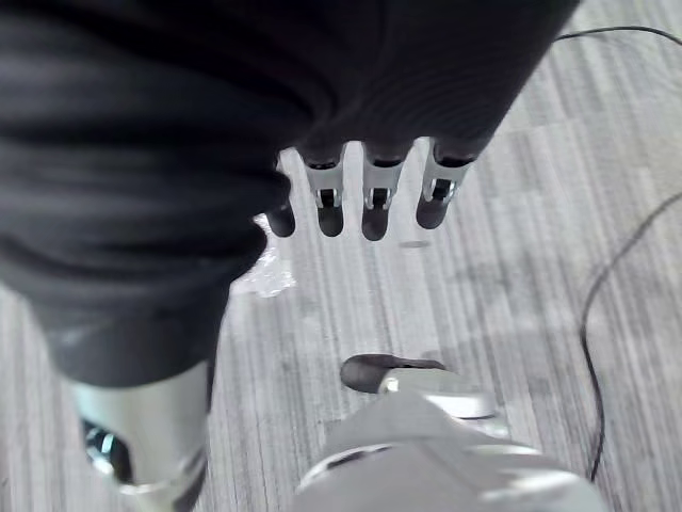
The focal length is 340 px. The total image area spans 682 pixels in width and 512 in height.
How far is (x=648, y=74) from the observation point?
0.556 metres

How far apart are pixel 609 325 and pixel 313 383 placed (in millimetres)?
494

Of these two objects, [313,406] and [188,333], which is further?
[313,406]

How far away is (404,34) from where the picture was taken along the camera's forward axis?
0.200 ft

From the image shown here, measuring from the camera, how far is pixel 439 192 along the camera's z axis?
0.158m

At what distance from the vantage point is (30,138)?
4.7 cm

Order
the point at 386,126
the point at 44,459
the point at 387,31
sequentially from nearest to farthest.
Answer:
the point at 387,31 < the point at 386,126 < the point at 44,459

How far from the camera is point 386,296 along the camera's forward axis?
1.936 ft

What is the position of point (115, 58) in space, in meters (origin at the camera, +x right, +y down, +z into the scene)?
(-0.026, -0.027, 0.042)

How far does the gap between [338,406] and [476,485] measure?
41.1 centimetres

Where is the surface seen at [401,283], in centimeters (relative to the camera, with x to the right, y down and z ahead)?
(13.4, 1.8, 58.7)

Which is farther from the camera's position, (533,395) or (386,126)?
(533,395)

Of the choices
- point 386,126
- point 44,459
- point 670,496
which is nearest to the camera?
point 386,126

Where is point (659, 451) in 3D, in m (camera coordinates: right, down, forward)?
(0.511, 0.273, 0.502)

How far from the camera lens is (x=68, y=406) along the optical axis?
2.446 ft

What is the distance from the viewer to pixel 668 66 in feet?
1.811

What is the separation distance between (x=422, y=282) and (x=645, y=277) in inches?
13.61

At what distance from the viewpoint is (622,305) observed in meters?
0.536

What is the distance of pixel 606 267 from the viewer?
54.5 cm

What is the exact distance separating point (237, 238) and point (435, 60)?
0.054 meters

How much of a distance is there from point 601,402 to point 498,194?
370 millimetres

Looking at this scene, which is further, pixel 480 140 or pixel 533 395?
pixel 533 395
